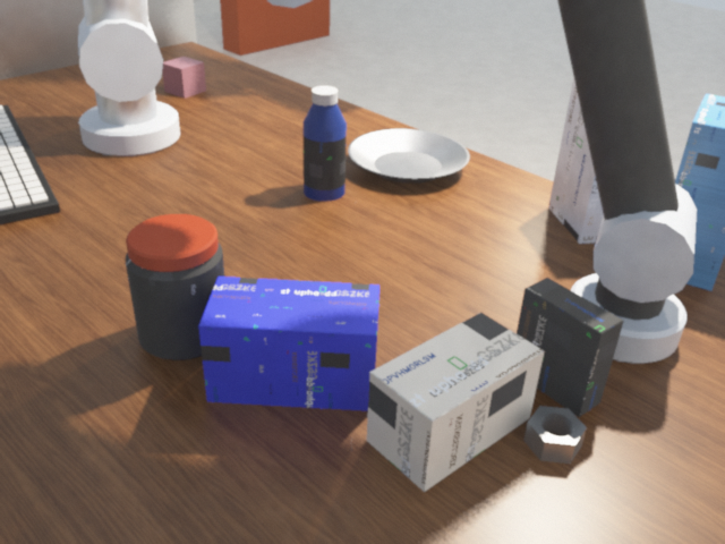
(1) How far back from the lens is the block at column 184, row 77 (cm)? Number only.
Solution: 116
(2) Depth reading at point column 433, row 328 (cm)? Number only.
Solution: 68
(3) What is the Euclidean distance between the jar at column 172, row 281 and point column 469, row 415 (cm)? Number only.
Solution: 26
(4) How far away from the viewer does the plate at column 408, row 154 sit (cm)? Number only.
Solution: 101
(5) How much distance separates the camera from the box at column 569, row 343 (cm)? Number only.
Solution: 57
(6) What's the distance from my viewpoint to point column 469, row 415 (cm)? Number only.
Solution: 51
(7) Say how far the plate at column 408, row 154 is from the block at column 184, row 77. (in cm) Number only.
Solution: 41
